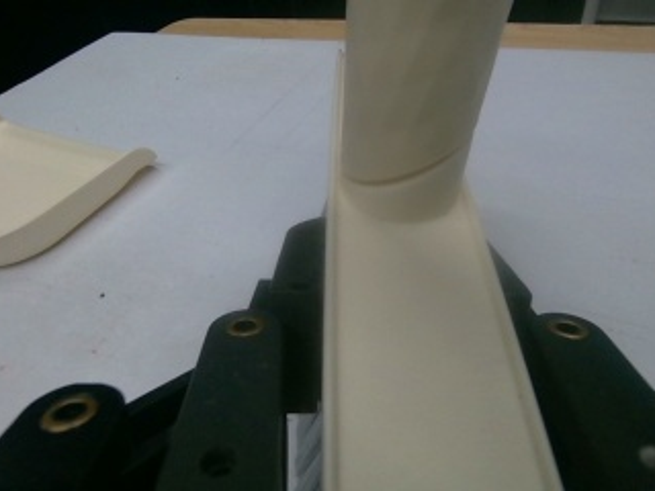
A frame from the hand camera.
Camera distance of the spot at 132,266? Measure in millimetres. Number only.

208

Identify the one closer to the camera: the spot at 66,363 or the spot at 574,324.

spot at 574,324

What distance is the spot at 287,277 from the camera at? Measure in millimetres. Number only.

88

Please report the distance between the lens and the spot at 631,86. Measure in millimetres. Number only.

247

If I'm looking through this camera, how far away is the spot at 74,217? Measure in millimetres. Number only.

230

